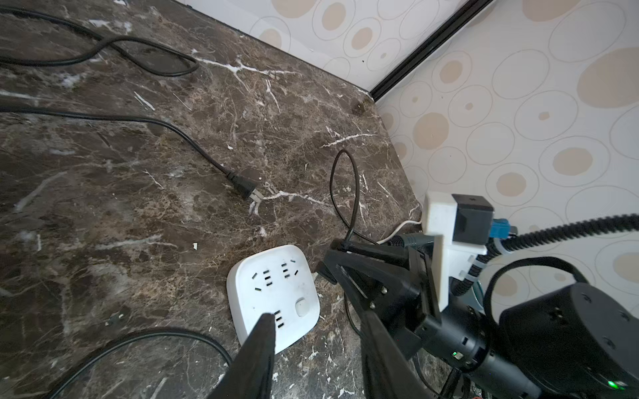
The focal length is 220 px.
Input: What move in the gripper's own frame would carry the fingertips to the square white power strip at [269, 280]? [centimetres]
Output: 5.2 cm to the left, 10.0 cm down, 12.1 cm forward
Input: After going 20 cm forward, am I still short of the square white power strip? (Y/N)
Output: N
